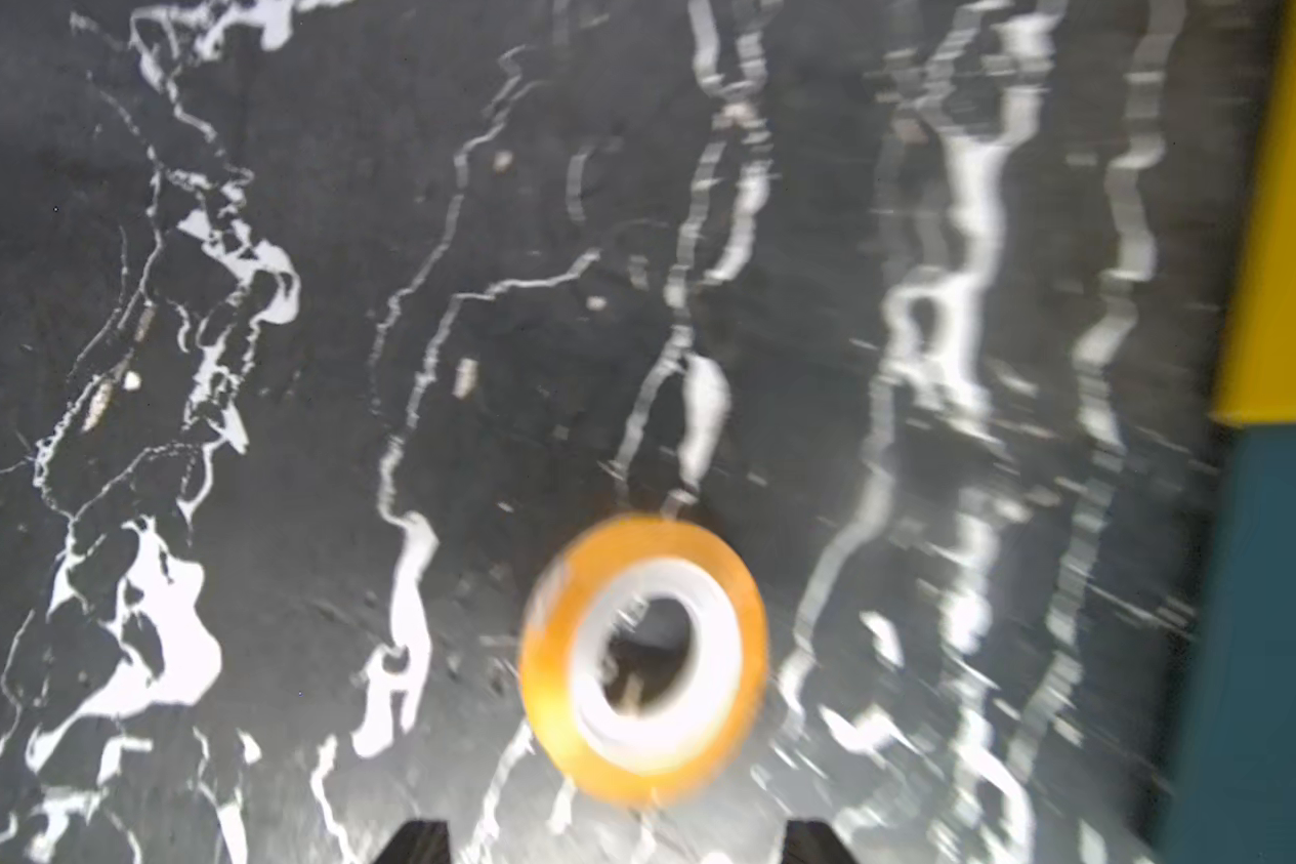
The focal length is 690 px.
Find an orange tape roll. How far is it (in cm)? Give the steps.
Pixel: (633, 754)
Edge pixels: (520, 645), (764, 677)
Size in pixels = √((764 − 520)² + (677 − 645)²) = 246 px
Real size ≈ 5.5 cm
Depth = focal length × real size ÷ size in pixels = 690 × 5.5 ÷ 246 = 15.4 cm
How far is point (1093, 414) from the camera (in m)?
0.158
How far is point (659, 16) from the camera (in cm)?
15.3
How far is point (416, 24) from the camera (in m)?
0.152
